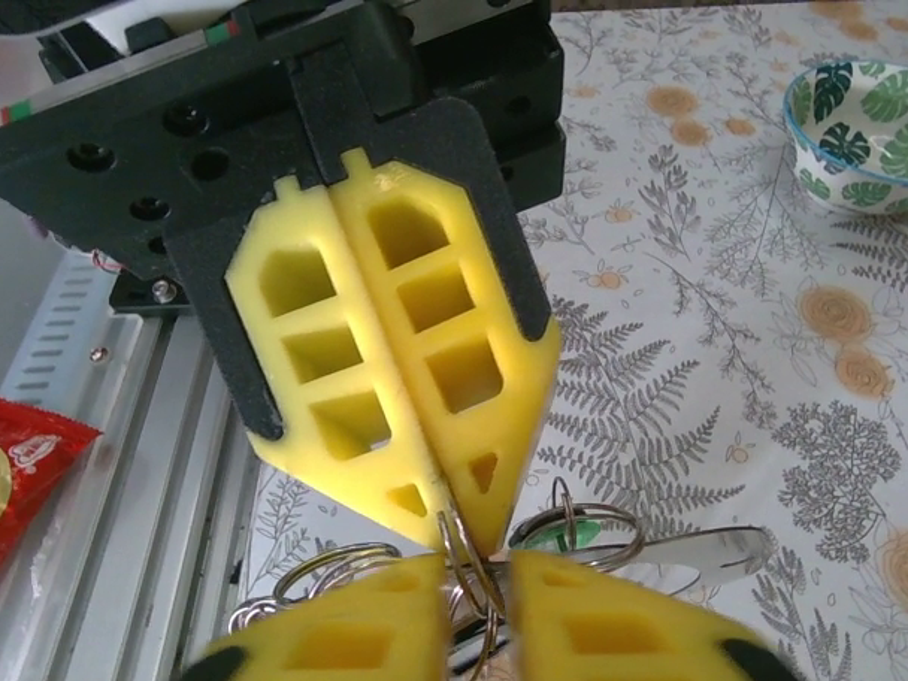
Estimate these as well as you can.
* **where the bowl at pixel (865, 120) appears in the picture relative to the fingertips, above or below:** above
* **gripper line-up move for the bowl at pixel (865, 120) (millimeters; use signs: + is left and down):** [-269, -52]
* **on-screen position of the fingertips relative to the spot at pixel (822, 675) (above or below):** above
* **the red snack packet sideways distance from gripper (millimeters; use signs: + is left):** 211
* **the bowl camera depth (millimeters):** 394
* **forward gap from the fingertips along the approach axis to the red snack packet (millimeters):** 167
